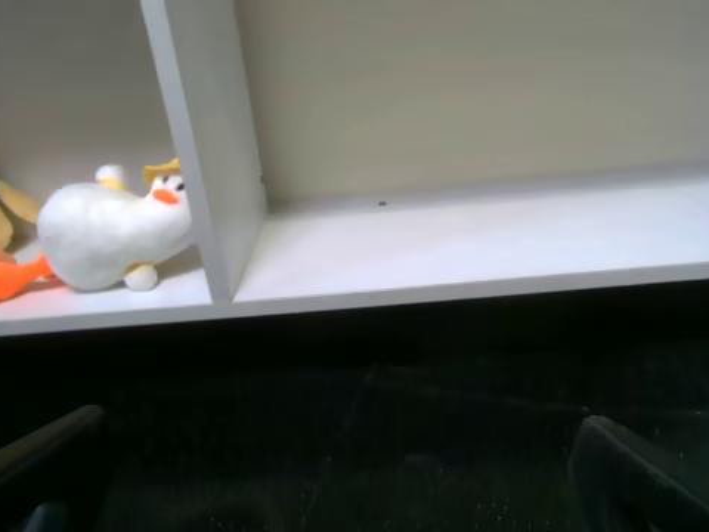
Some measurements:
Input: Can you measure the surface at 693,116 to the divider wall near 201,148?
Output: Around 45.1 cm, point to point.
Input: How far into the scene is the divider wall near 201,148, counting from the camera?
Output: 28.6 cm from the camera.
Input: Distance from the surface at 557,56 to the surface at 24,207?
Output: Straight line: 49.3 cm.
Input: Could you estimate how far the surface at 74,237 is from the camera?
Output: Looks like 31.5 cm.
